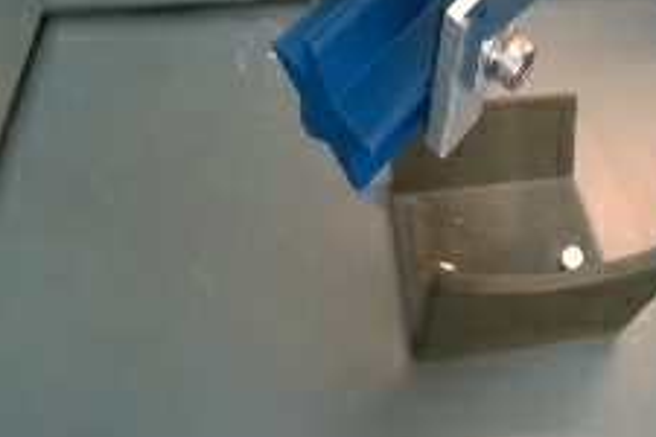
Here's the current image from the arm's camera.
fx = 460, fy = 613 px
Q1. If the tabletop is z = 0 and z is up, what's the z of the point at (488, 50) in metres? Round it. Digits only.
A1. 0.17

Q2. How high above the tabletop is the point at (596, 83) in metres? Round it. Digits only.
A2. 0.00

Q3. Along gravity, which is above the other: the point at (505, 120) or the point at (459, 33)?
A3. point at (459, 33)

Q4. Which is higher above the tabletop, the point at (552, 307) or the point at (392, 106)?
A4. point at (392, 106)

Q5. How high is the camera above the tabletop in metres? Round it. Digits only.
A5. 0.24

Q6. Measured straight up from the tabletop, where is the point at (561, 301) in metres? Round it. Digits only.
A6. 0.04

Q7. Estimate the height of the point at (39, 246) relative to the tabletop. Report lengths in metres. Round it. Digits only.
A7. 0.00

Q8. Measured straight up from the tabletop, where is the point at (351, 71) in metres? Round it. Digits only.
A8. 0.15

